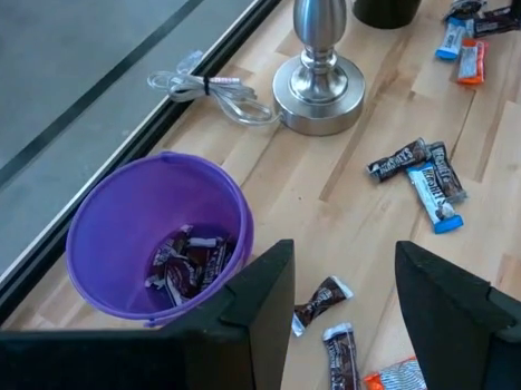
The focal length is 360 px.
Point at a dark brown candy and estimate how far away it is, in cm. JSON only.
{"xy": [383, 168], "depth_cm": 44.7}
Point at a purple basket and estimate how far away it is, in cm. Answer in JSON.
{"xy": [170, 191], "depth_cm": 37.0}
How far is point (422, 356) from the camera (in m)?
0.087
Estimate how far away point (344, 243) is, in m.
0.413
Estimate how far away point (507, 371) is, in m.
0.055
